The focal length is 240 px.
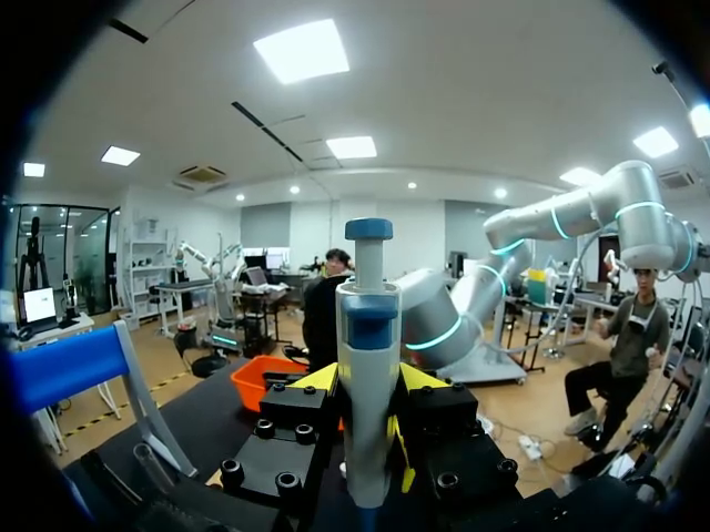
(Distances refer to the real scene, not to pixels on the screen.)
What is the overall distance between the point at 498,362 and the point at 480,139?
260.7cm

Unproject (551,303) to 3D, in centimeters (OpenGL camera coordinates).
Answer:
(250.5, -34.8, -245.3)

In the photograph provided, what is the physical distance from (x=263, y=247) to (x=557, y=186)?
6.834 m

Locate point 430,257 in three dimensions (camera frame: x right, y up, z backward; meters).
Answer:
(1.453, 0.445, -5.176)

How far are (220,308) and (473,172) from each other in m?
4.273

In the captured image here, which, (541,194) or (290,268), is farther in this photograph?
(290,268)

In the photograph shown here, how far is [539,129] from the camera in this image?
168.1 cm

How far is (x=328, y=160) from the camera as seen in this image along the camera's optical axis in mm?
3295

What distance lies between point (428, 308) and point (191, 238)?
5.570 m

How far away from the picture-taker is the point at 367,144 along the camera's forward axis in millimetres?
2714

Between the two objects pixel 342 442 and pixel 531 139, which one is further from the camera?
pixel 531 139

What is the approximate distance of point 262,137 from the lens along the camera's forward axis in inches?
92.82

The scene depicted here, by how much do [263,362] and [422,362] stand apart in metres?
0.439

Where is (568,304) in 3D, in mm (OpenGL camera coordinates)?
(2646, -352, -2232)

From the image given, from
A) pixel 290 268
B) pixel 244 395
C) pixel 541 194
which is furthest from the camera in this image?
pixel 290 268

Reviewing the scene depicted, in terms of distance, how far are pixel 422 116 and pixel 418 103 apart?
255 mm

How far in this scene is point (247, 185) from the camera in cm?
376.8

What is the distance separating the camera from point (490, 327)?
11.965 feet

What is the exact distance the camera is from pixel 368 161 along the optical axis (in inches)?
133.54

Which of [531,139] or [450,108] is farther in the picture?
[531,139]

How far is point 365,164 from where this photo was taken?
3524 mm

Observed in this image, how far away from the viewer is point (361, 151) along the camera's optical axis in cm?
290.8

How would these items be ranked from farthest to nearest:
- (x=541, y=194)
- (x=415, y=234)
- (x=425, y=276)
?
(x=415, y=234) > (x=541, y=194) > (x=425, y=276)
